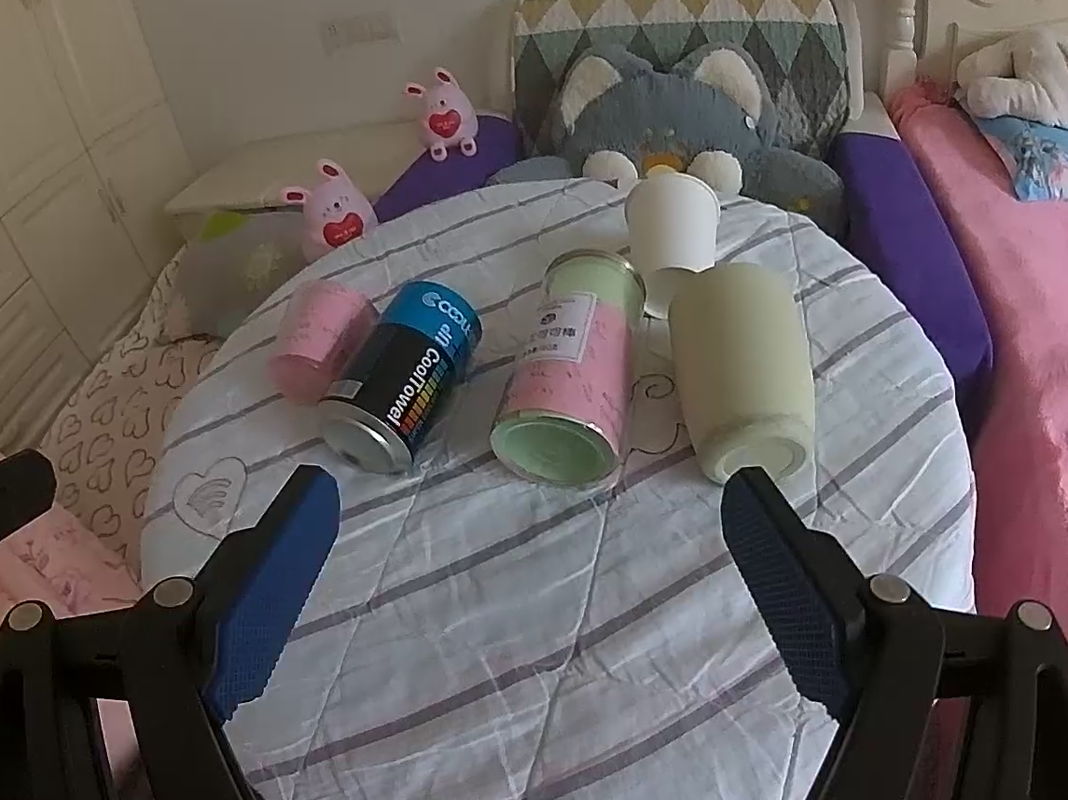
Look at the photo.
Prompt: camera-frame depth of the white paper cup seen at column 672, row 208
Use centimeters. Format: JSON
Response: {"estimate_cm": 38.2}

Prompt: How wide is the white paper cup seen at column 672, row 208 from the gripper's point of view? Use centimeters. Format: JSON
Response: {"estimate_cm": 6.0}

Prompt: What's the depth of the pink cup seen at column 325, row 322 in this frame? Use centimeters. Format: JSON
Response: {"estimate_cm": 37.2}

